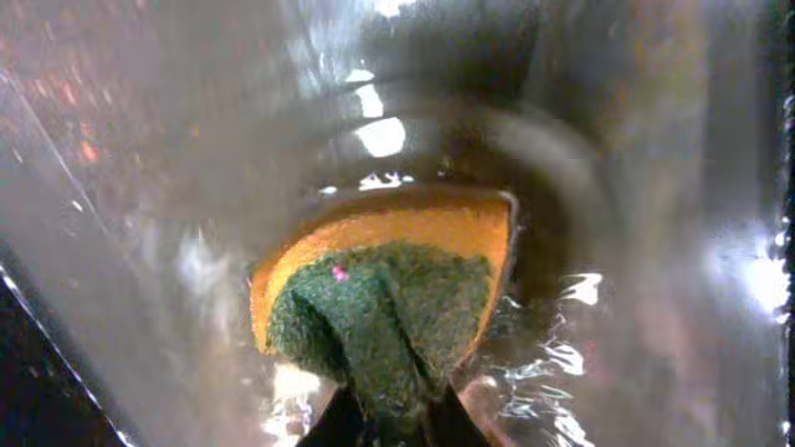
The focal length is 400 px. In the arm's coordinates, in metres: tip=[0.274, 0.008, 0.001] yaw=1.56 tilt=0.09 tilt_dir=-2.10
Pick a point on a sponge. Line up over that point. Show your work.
Sponge: pixel (386, 298)
Spot straight below the gripper: (393, 361)
Gap right in the image ≈ 0.000 m
Gap up in the image ≈ 0.029 m
Image right, in the arm's axes = (cos(yaw), sin(yaw)) = (cos(1.56), sin(1.56)) = (0.011, 1.000)
Image up, in the arm's axes = (-sin(yaw), cos(yaw)) = (-1.000, 0.011)
Move = gap right · image right + gap up · image up = 0.000 · (0.011, 1.000) + 0.029 · (-1.000, 0.011) = (-0.029, 0.000) m
New position = tip + move = (0.274, 0.008) + (-0.029, 0.000) = (0.245, 0.008) m
Length of the move = √((-0.029)² + 0.000²) = 0.029 m
Lined up already (within 0.02 m)? 0.029 ≥ 0.02, so no
